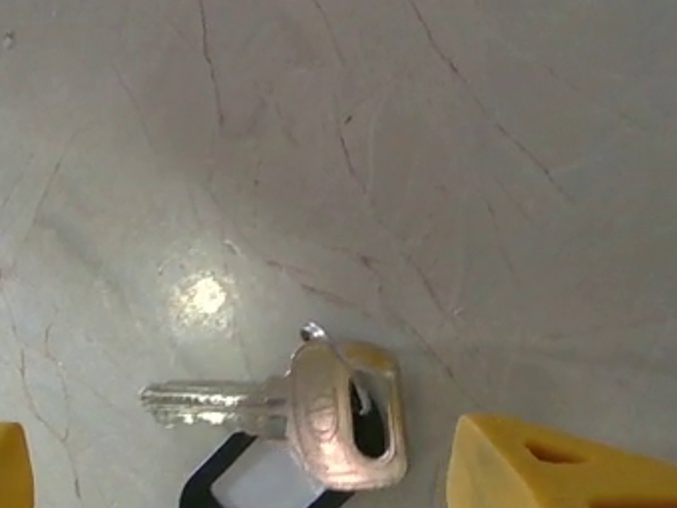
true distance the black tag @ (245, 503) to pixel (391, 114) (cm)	8
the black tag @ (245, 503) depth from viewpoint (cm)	15
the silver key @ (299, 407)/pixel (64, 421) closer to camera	silver key @ (299, 407)
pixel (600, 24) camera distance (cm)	12
